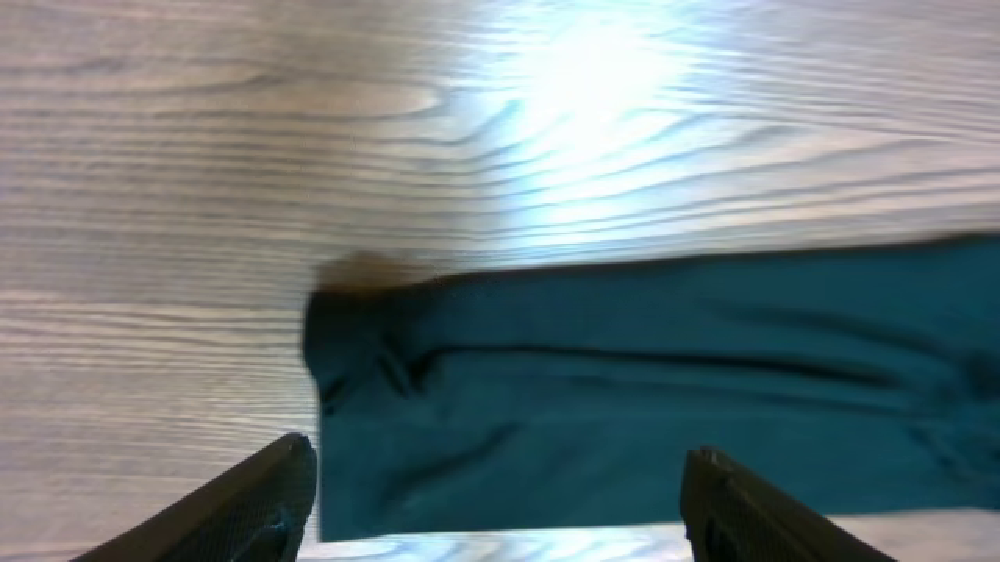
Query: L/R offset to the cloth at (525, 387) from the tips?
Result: 1.4 centimeters right
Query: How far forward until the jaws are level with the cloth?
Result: 17.3 centimeters
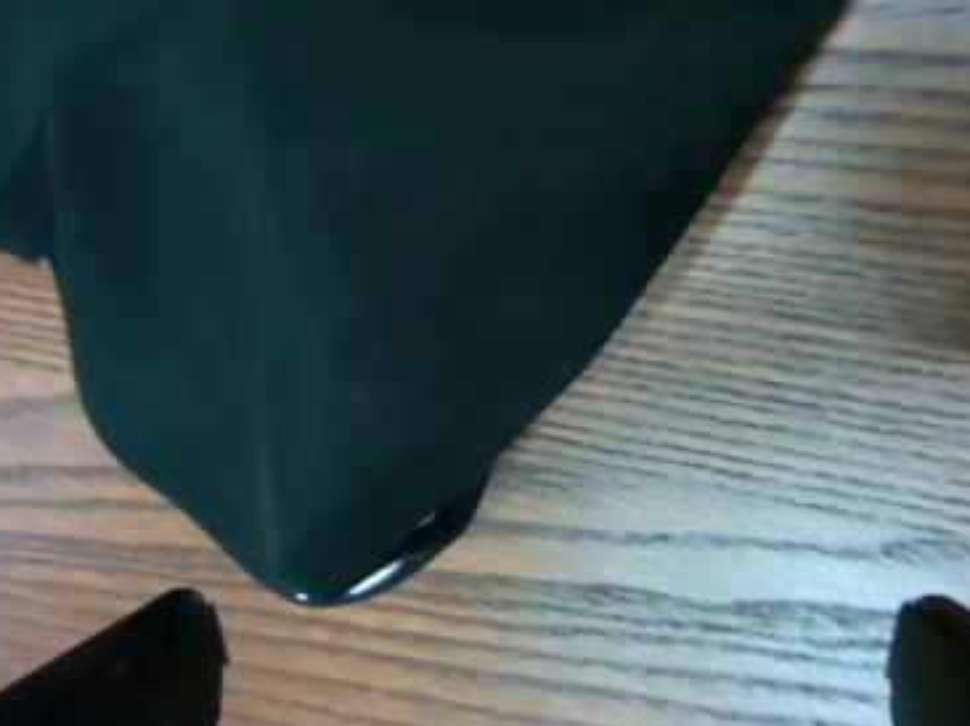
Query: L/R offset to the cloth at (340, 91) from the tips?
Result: 3.6 centimeters left
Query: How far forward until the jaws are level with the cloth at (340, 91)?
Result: 7.5 centimeters
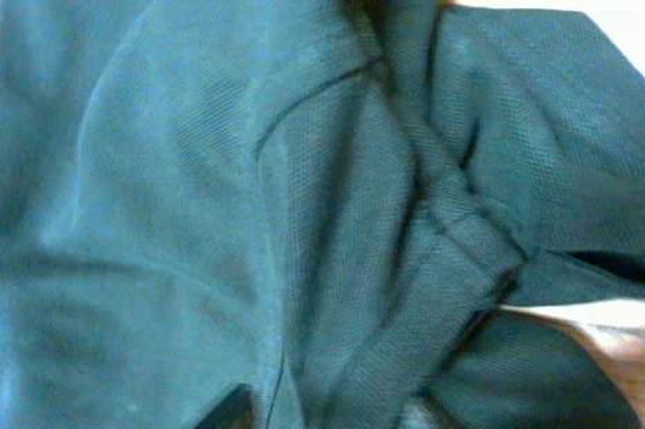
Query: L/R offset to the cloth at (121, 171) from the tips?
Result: 7.3 centimeters left
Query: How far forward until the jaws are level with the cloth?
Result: 8.2 centimeters
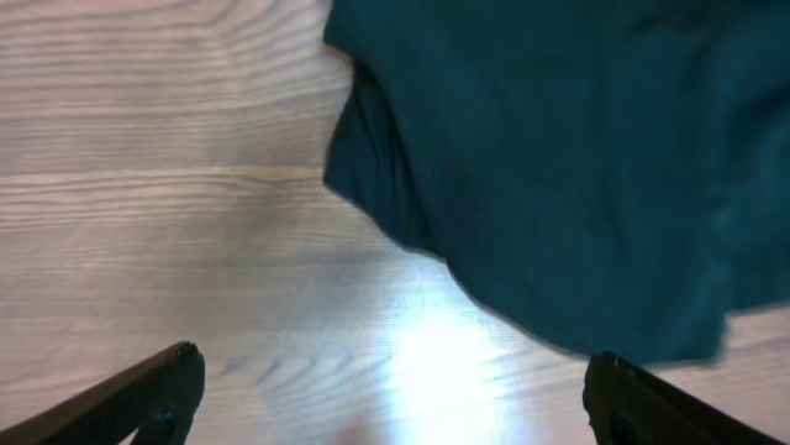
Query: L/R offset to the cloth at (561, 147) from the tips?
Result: 11.2 centimeters right
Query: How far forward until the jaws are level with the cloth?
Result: 19.7 centimeters
